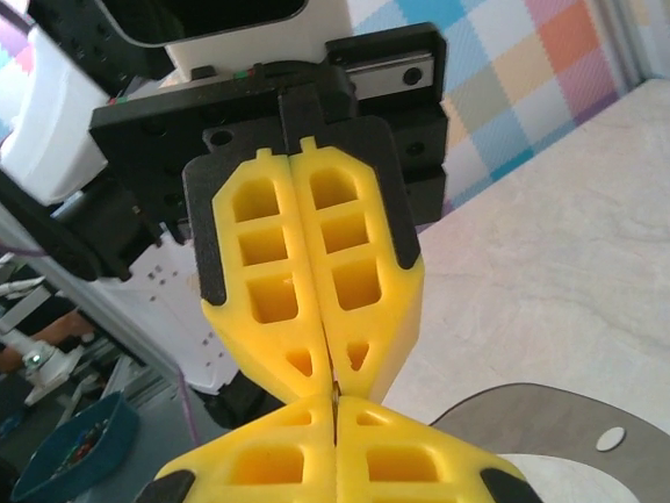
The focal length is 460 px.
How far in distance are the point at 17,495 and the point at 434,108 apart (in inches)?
40.28

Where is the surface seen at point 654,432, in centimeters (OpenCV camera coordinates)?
(25.6, 14.5, 36.8)

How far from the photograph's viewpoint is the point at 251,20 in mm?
109

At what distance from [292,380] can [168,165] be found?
0.075 m

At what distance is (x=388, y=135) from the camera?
11.1 centimetres

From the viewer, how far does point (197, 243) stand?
10.4 centimetres

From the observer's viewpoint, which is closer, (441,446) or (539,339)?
(441,446)

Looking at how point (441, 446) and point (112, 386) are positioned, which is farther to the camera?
point (112, 386)

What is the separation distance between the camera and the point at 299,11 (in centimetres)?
10.9

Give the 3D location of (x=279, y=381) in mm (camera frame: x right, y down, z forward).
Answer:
(-12, 27, 96)

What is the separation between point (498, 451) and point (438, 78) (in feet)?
1.308

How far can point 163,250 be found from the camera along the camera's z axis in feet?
1.467

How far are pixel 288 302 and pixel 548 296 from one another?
19.71 inches

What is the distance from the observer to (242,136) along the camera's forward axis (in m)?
0.118

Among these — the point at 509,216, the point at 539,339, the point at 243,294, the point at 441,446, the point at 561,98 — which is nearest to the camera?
the point at 441,446

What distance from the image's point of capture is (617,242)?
1.752 ft

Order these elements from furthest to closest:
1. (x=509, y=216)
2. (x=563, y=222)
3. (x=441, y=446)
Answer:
(x=509, y=216) → (x=563, y=222) → (x=441, y=446)

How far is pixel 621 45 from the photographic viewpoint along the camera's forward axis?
0.758 meters

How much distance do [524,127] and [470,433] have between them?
57.7cm

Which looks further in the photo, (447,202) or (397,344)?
(447,202)

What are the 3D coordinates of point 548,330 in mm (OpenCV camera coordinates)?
(232, 86, 498)

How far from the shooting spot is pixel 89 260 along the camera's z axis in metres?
0.386

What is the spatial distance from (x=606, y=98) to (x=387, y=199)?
0.893 m
